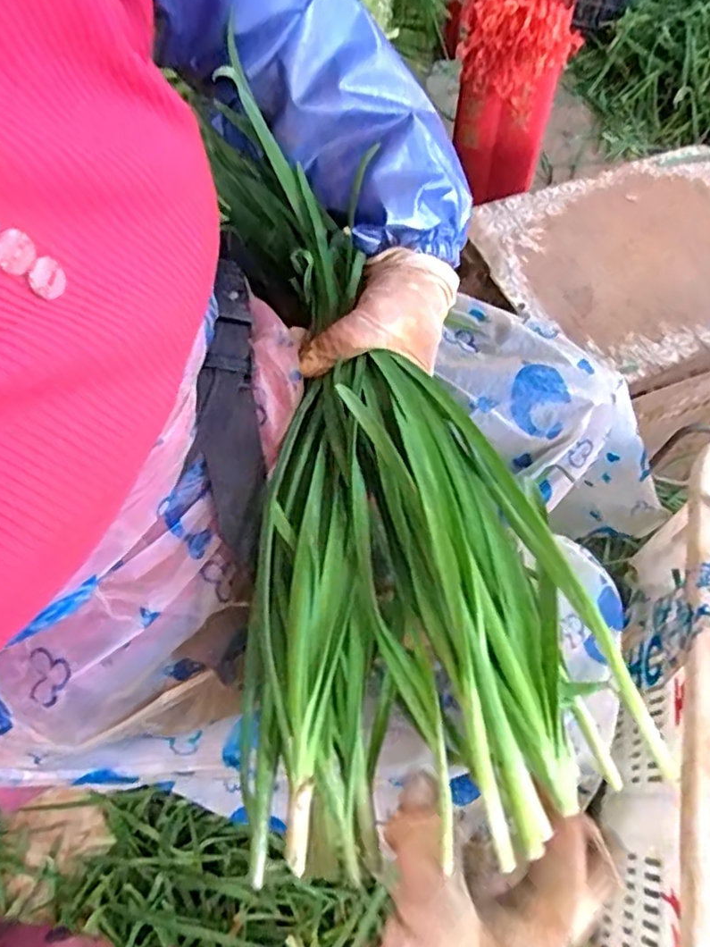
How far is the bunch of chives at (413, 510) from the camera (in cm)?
33.8
